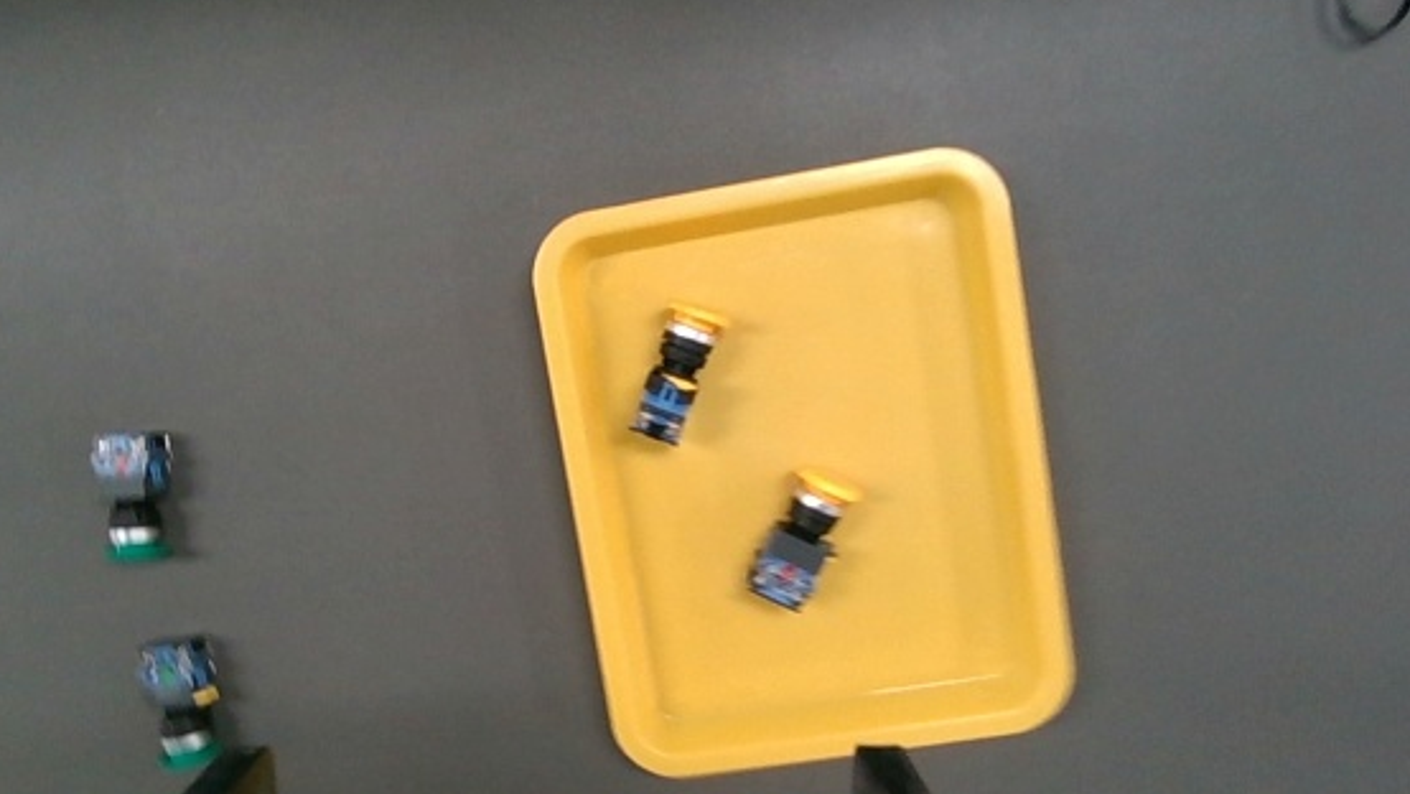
In the real world, how wide is the yellow tray at (871, 360)? Report lengths in meters.

0.267 m

What depth does the camera see the yellow tray at (871, 360) at? Report lengths in meters.

0.576 m

